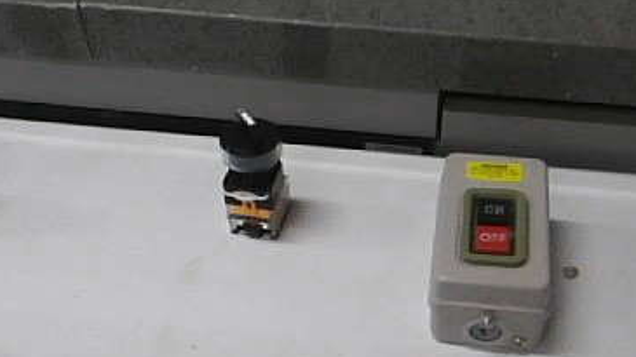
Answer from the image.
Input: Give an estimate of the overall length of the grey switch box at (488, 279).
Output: The maximum extent of the grey switch box at (488, 279) is roughly 4.2 inches.
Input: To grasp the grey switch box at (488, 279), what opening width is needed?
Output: Edge to edge, the grey switch box at (488, 279) spans 2.2 inches.
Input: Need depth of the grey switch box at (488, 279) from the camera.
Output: From where the picture was taken, the grey switch box at (488, 279) is about 16.2 inches away.
